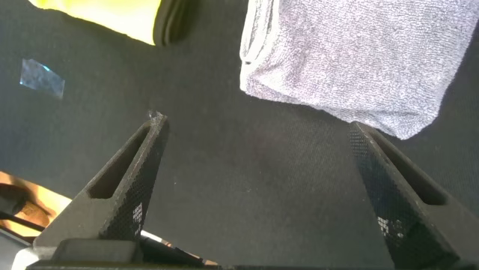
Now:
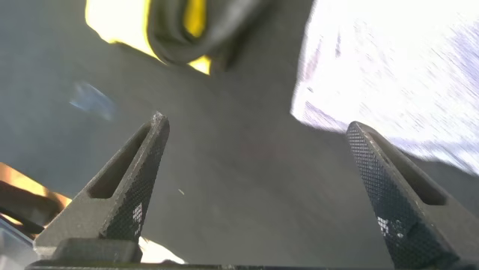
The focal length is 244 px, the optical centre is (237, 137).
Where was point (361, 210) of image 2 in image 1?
[308, 174]
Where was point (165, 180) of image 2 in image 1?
hidden
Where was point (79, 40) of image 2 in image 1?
[16, 12]
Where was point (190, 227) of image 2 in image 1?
[152, 200]
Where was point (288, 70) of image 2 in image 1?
[235, 41]
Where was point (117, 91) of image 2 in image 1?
[66, 68]
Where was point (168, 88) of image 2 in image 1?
[118, 63]
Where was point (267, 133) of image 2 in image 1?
[219, 104]
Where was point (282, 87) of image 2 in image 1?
[230, 58]
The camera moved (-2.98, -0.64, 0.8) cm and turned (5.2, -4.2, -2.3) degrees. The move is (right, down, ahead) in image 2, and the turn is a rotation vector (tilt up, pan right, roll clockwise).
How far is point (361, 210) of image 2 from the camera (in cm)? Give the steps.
Match in image 1: (308, 174)
Lens distortion: small
Without the rotation = (308, 174) rotated by (-5.2, 4.2, 2.3) degrees = (327, 202)
Parallax in x = 327 - 361 = -34 px
Pixels from centre = 327 - 237 = 90 px
Depth = (focal length * move right - pixels from centre * move ahead) / parallax = (244 * (-2.98) - 90 * 0.8) / (-34) = (-727.12 - 72) / (-34) = -799.12 / (-34) = 23.5 cm
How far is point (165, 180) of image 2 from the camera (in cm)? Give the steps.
Match in image 1: hidden, so can't triangulate
Depth by eye: about 28.8 cm
